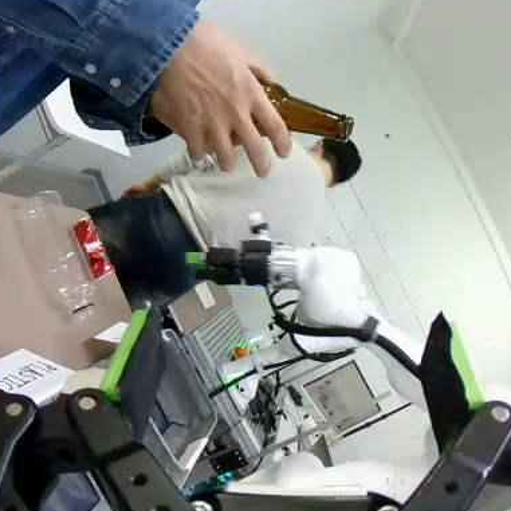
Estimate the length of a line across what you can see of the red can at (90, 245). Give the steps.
Physical size ~ 13.4 cm
Edges: (80, 220), (104, 277)
Apparent size = sqrt((104 - 80)**2 + (277 - 220)**2) = 62 px
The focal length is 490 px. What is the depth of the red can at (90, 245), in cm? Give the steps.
Distance from the camera = focal length * physical size / apparent size = 490 * 13.4 / 62 = 105.9 cm
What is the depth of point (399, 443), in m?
3.400
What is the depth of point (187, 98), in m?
0.422
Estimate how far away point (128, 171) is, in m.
3.645
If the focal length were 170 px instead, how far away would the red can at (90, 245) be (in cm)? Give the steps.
Distance from the camera = focal length * physical size / apparent size = 170 * 13.4 / 62 = 36.7 cm
